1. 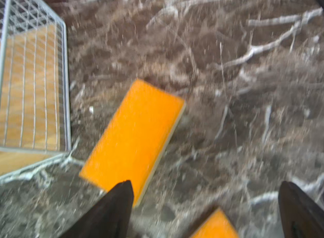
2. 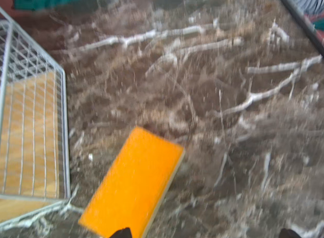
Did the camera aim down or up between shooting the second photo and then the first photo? down
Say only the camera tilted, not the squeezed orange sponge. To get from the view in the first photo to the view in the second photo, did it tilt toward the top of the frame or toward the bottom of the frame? toward the top of the frame
